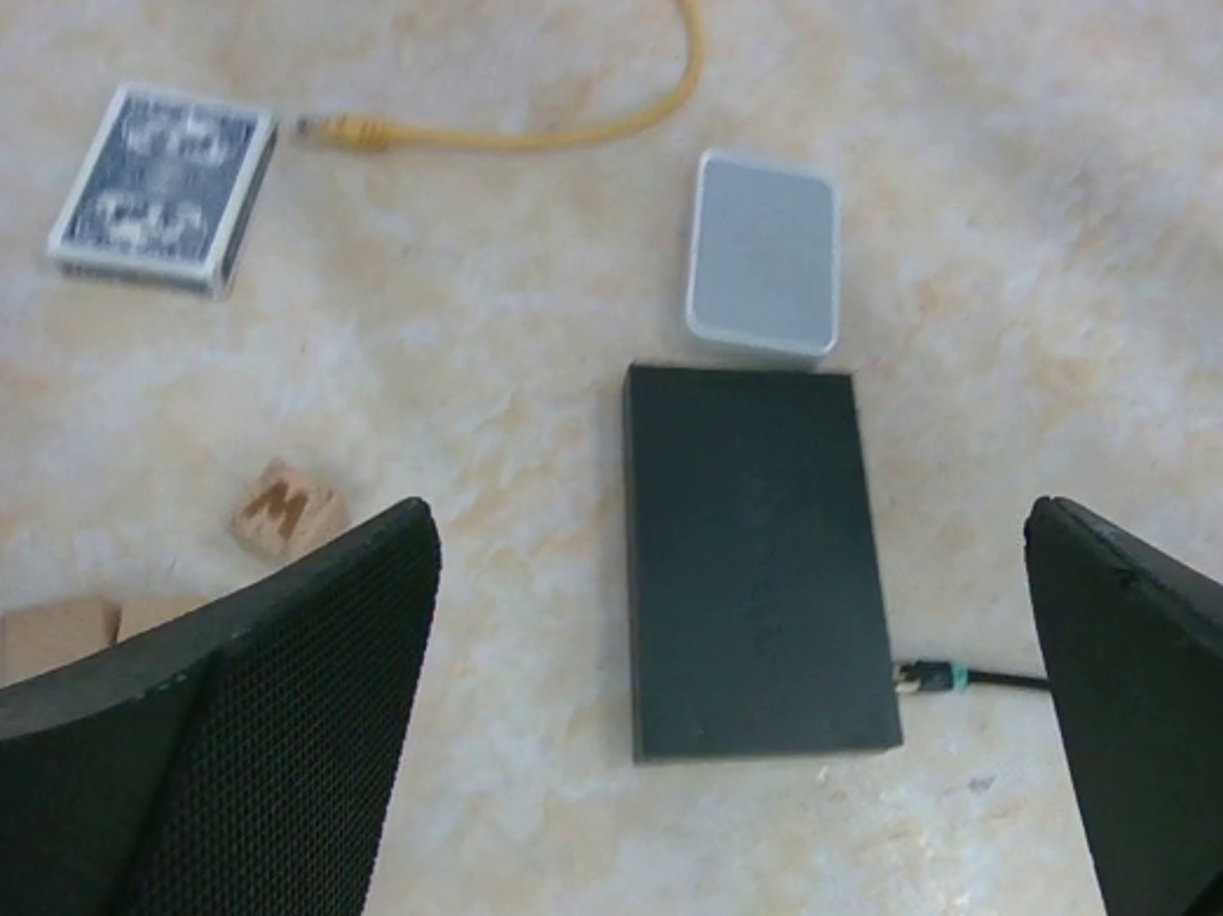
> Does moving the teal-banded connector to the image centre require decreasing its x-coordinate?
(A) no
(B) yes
(B) yes
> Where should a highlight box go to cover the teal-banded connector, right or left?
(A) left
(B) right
(B) right
